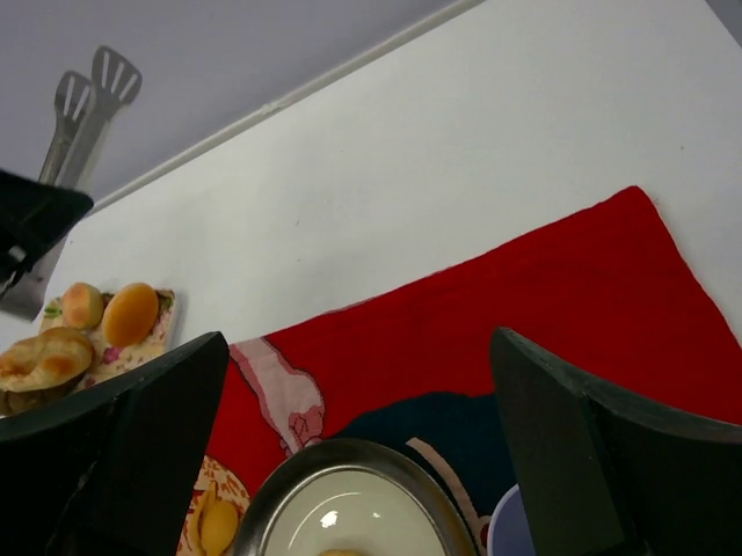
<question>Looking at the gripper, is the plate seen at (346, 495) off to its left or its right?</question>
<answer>Pretty sure it's left.</answer>
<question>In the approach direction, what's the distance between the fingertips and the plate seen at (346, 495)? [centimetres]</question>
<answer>2.7 centimeters along the approach axis.</answer>
